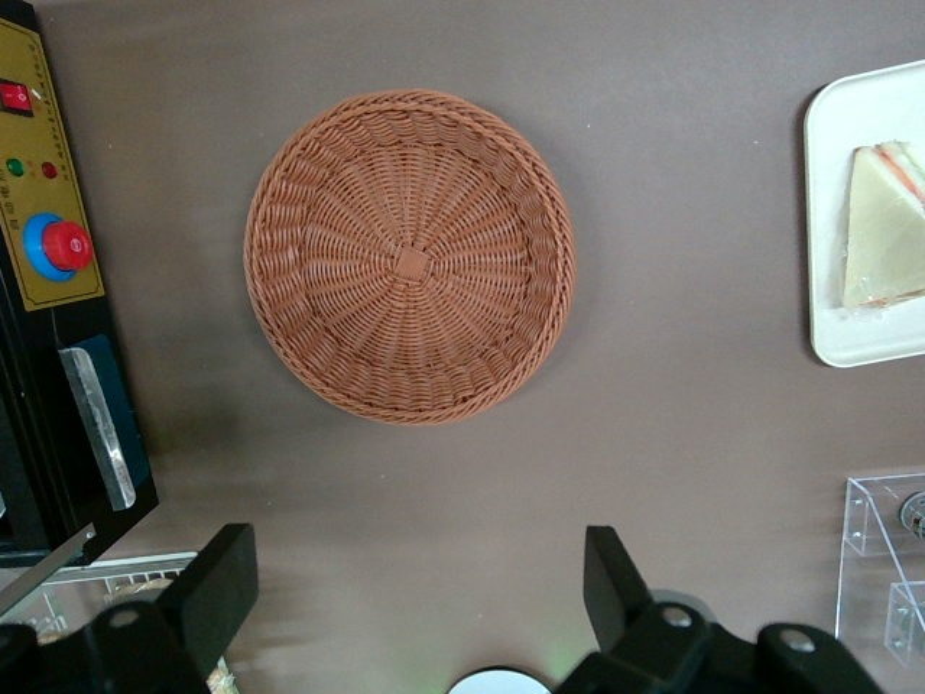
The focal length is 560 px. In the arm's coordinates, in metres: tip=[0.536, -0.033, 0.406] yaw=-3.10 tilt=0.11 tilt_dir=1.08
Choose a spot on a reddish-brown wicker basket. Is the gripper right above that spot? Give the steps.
Reddish-brown wicker basket: pixel (409, 246)
Where the gripper would land: (473, 304)
Error right in the image ≈ -0.060 m
Error up in the image ≈ 0.057 m
Image right, in the arm's axes = (cos(yaw), sin(yaw)) = (cos(-3.10), sin(-3.10)) = (-0.999, -0.042)
Image up, in the arm's axes = (-sin(yaw), cos(yaw)) = (0.042, -0.999)
Move = error right × image right + error up × image up = -0.060 × (-0.999, -0.042) + 0.057 × (0.042, -0.999) = (0.062, -0.054) m
New position = tip + move = (0.536, -0.033) + (0.062, -0.054) = (0.598, -0.087) m
Length of the move = √(0.062² + (-0.054)²) = 0.082 m
Lined up (within 0.02 m)? 0.082 ≥ 0.02, so no
